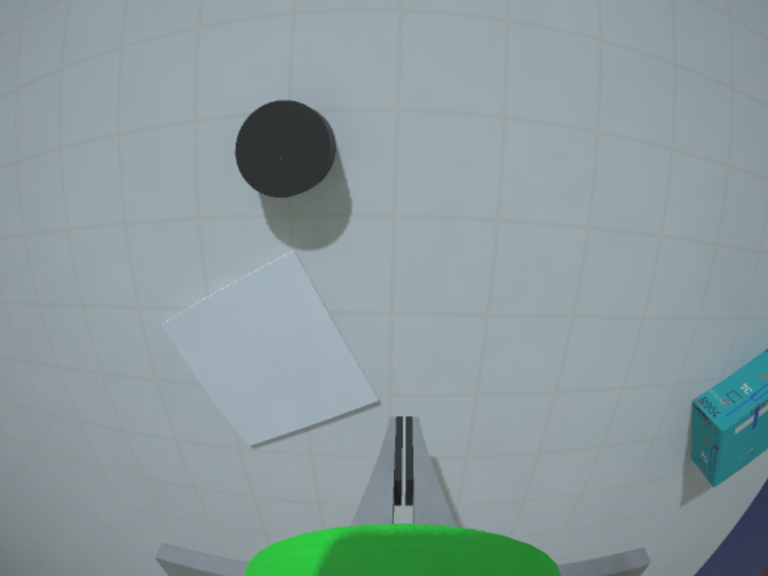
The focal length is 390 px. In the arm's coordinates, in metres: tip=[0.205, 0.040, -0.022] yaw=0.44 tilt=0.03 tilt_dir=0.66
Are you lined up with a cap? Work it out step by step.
Cap: at (284, 148)
Going straight down, the gripper lands at: (402, 392)
Offset right in the picture ~ -0.038 m
Offset up in the picture ~ 0.098 m
Picture right, in the arm's axes = (cos(yaw), sin(yaw)) = (cos(0.44), sin(0.44)) = (0.905, 0.426)
Picture up, in the arm's axes = (-sin(yaw), cos(yaw)) = (-0.426, 0.905)
Move = offset right * picture right + offset up * picture up = -0.038 * (0.905, 0.426) + 0.098 * (-0.426, 0.905) = (-0.076, 0.073) m
New position = tip + move = (0.205, 0.040) + (-0.076, 0.073) = (0.129, 0.113) m
Length of the move = sqrt((-0.076)**2 + 0.073**2) = 0.105 m
Lined up (within 0.02 m)? 0.105 >= 0.02, so no
